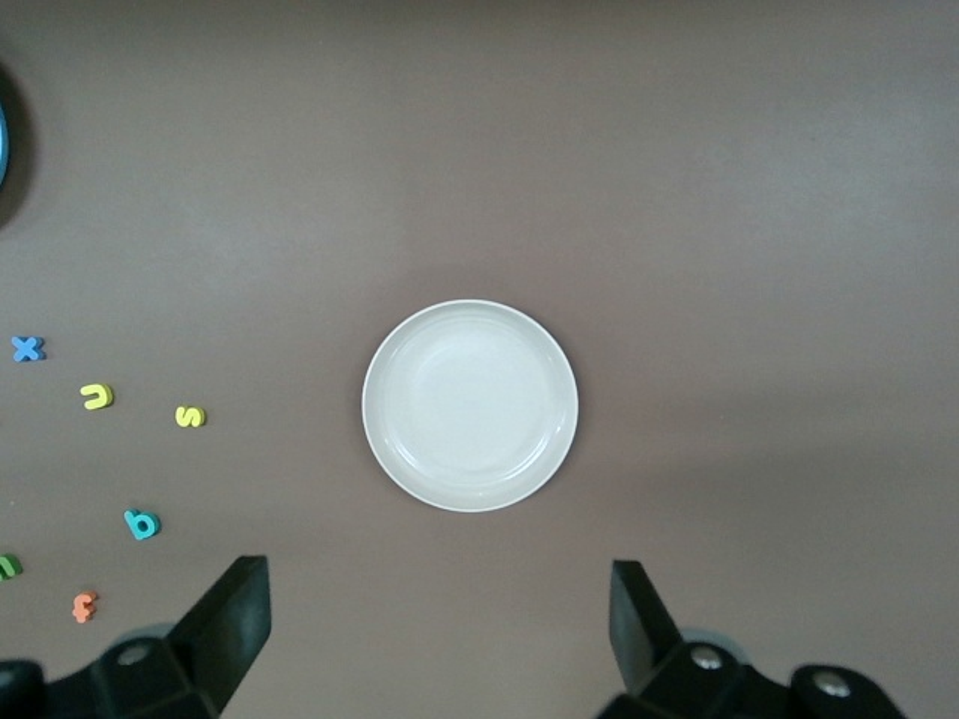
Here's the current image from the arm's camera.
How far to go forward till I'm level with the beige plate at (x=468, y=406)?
15.3 inches
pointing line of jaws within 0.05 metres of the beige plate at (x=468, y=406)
yes
